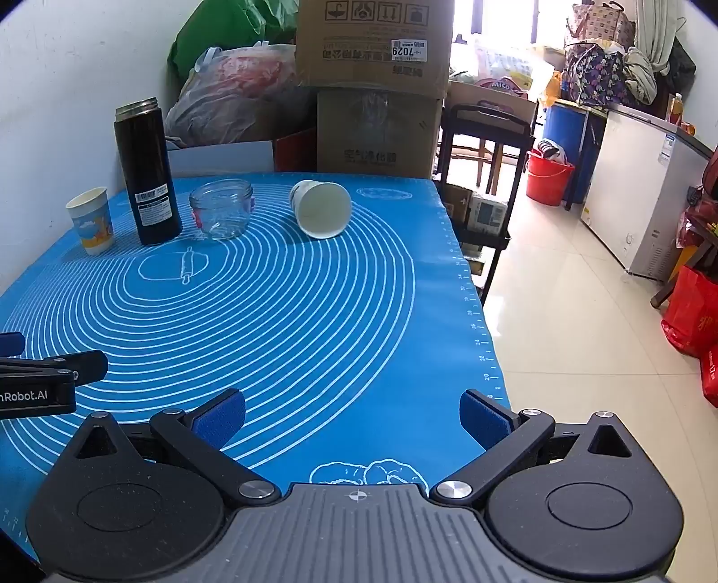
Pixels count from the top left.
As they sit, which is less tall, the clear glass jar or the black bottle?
The clear glass jar.
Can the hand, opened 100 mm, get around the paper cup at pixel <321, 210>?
Yes.
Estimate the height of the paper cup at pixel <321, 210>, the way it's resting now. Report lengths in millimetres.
63 mm.
